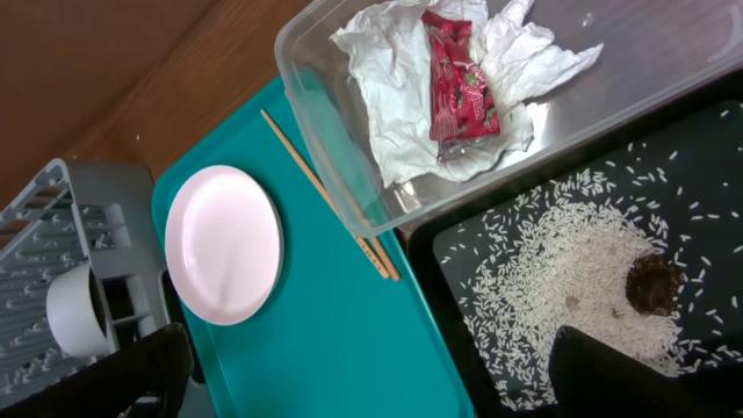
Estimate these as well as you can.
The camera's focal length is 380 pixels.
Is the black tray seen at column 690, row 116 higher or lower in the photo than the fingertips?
Higher.

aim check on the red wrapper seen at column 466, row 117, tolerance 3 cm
No.

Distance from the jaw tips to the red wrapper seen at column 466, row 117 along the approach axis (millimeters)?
218 mm.

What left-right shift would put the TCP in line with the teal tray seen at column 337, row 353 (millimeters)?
Left by 34 mm.

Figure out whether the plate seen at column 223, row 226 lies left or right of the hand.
Left.

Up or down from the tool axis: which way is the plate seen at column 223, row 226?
Down.

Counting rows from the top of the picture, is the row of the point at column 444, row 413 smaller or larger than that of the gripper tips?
Larger.

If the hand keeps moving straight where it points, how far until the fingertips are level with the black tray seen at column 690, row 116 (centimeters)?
19.9 cm.

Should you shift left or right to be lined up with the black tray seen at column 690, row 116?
Right.

